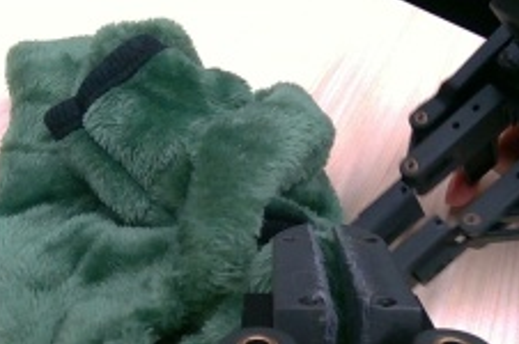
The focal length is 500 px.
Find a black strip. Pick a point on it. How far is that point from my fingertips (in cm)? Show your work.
Where the fingertips would meet: at (322, 269), depth ≈ 11.4 cm
Black strip: at (104, 83), depth ≈ 17.9 cm
Ahead = object depth - fingertip depth = 17.9 - 11.4 = 6.5 cm
Right of the fingertips ≈ -7.3 cm
Down from the fingertips ≈ -6.3 cm
Total distance = √(ahead² + right² + down²) = √(6.5² + (-7.3)² + (-6.3)²) = 11.6 cm
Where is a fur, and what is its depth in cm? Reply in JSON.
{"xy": [253, 177], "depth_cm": 15.0}
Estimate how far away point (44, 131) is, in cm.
18.8
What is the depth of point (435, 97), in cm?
21.7
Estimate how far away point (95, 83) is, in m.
0.179
